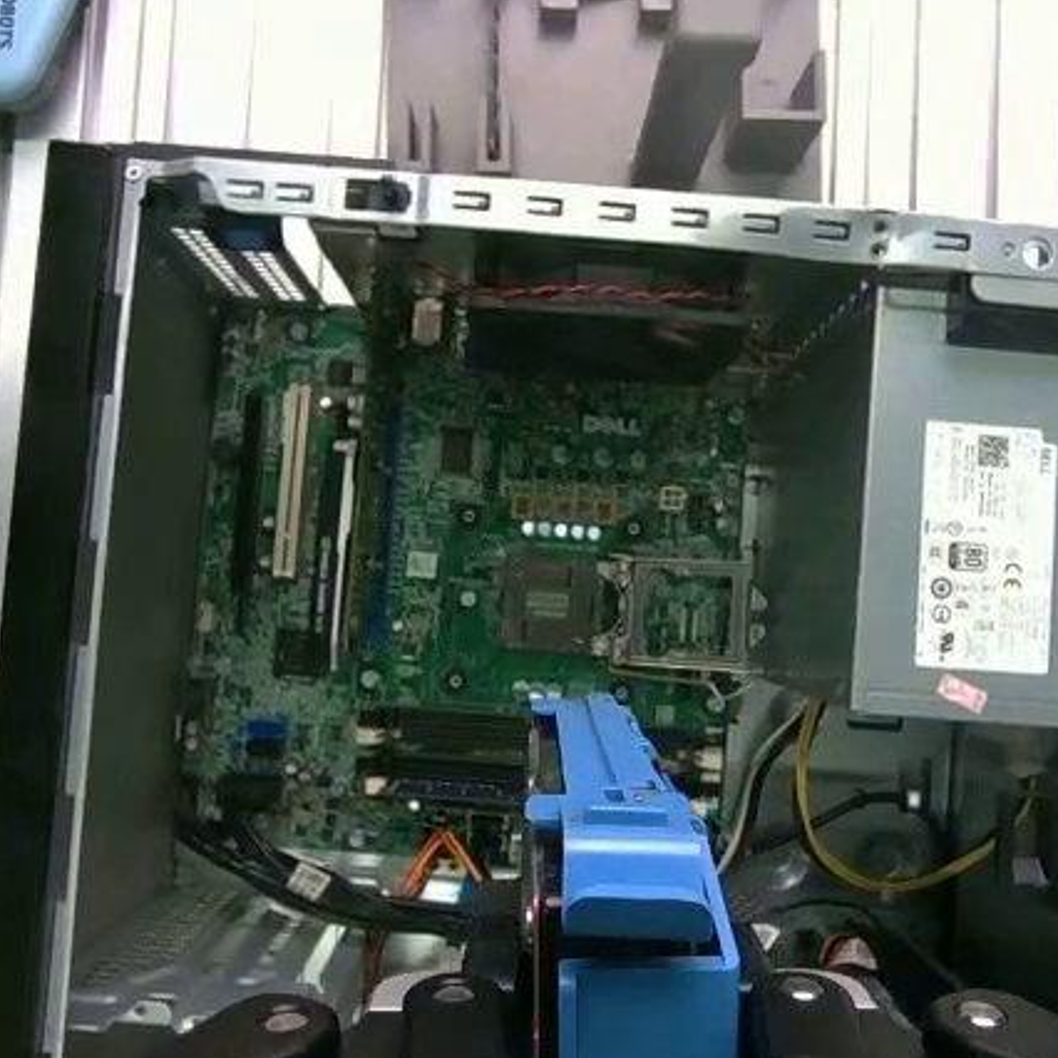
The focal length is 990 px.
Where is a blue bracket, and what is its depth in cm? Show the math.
Position in the image: (646, 972)
Edge pixels: (563, 923), (724, 906)
Apparent span = sqrt((724 - 563)^2 + (923 - 906)^2) = 162 px
Real span ≈ 2.0 cm
Depth = focal length * real span / apparent span = 990 * 2.0 / 162 = 12.2 cm
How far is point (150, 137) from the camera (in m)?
0.474
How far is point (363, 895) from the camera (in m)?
0.377
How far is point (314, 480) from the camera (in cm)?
44.3
